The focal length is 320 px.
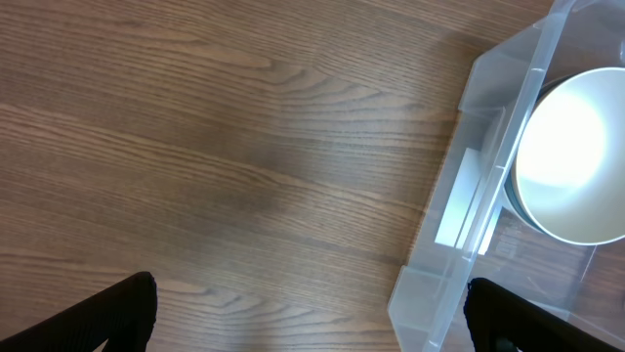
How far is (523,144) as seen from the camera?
1.180ft

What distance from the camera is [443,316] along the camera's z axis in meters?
0.268

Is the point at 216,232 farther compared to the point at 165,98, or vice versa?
the point at 216,232

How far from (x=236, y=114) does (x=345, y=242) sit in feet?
0.659

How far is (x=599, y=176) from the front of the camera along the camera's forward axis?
1.170 ft

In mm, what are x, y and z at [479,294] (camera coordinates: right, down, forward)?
(46, 33, 89)

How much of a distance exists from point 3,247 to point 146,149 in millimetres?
207

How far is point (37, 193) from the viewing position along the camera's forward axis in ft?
1.190

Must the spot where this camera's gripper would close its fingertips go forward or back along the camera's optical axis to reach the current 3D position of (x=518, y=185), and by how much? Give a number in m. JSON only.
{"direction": "forward", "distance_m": 0.199}

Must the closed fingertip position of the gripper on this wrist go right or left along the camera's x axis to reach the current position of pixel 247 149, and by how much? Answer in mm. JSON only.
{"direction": "left", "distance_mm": 77}

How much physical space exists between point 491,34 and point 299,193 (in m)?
0.296

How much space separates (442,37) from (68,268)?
1.717 ft

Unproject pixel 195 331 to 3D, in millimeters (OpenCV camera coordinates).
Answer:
(-151, 196, 400)

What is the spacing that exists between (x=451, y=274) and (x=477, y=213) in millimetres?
59

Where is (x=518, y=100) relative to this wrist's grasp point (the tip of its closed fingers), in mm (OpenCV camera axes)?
(164, -96, 157)

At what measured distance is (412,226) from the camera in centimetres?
39.9

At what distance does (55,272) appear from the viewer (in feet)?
1.238

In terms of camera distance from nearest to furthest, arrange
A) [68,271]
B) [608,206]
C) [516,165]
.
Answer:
[516,165] → [608,206] → [68,271]

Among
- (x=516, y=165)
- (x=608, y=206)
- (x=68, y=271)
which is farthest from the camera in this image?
(x=68, y=271)

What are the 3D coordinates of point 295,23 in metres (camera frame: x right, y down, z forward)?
(-0.021, -0.173, 0.356)

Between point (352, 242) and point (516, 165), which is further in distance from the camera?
point (352, 242)

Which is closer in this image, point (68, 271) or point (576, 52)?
point (576, 52)

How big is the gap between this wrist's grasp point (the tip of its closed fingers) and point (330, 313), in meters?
0.344

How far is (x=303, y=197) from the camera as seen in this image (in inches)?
15.12

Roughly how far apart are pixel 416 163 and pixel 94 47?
390mm

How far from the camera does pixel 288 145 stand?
37.4 cm

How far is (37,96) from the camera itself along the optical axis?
34.8 cm
